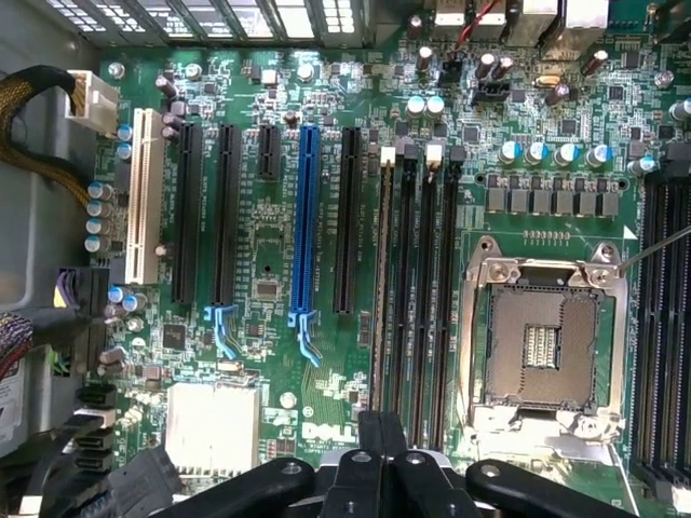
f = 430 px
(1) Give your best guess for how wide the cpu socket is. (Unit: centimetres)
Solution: 7.7
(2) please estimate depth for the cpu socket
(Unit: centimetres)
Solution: 20.4
